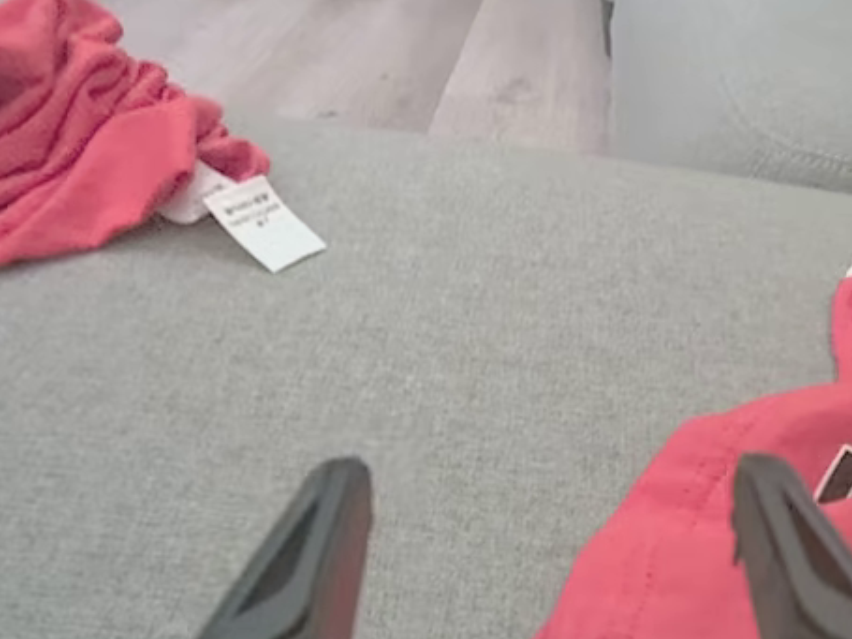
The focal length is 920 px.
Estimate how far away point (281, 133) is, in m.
0.390
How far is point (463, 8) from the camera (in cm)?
187.5
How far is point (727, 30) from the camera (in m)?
0.755
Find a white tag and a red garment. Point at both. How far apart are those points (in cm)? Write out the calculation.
White tag: pixel (242, 205), depth ~ 29.9 cm
Red garment: pixel (0, 152), depth ~ 29.5 cm
Difference across the image ~ 8.0 cm
Depth difference = 29.9 - 29.5 = 0.4 cm
Distance = sqrt(difference across the image**2 + depth difference**2) = sqrt(8.0**2 + 0.4**2) = 8.0 cm
